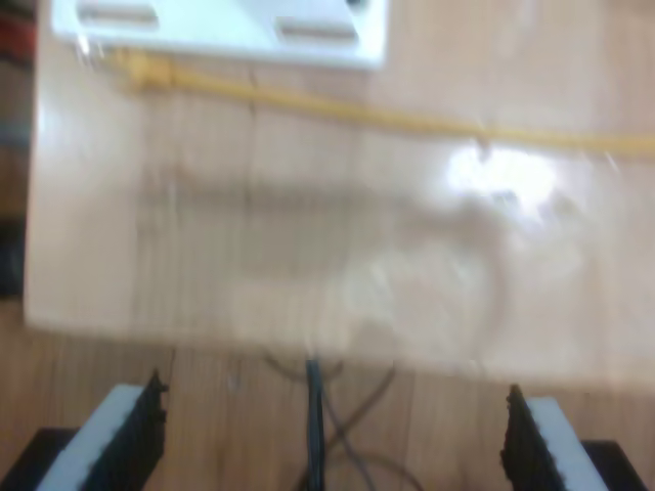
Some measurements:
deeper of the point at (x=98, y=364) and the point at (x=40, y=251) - The point at (x=98, y=364)
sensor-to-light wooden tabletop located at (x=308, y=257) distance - 25 centimeters
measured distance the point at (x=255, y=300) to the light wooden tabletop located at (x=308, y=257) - 3 centimeters
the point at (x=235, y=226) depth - 25 centimeters
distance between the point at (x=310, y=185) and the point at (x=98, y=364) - 57 centimeters
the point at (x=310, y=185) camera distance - 25 centimeters
